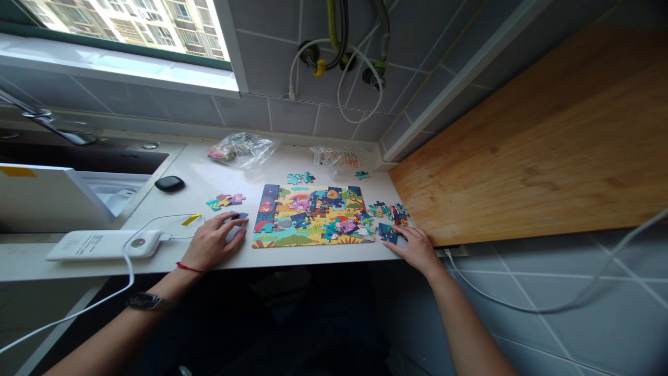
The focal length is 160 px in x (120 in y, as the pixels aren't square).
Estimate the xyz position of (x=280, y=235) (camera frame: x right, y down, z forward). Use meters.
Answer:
(-0.125, 0.178, 0.414)

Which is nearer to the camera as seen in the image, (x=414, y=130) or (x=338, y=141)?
(x=414, y=130)

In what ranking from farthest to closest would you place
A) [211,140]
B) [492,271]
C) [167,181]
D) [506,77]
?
[211,140] → [167,181] → [492,271] → [506,77]

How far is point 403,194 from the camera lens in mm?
560

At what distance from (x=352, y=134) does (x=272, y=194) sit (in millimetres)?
416

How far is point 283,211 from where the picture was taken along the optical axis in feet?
1.509

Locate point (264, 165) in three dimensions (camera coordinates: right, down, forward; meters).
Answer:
(-0.223, -0.079, 0.559)

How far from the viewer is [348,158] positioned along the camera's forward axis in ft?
1.740

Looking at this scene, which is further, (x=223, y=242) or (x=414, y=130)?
(x=414, y=130)

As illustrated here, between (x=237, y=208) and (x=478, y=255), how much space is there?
0.638 m

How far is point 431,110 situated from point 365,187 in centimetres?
33.9

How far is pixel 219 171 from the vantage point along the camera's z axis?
1.689ft

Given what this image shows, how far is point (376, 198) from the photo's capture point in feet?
1.815

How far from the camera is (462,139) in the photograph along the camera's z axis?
0.398 meters

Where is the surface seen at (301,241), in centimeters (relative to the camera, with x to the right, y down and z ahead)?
(-7.0, 19.8, 41.3)

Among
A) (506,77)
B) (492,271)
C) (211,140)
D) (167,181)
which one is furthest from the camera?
(211,140)

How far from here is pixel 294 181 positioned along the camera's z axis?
53.4 centimetres

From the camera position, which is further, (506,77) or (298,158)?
(298,158)

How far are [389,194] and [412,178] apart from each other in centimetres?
10.4

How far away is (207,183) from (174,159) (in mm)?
159

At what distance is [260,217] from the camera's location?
1.426 feet

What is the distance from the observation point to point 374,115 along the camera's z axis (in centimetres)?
54.3

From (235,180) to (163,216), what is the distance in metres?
0.196
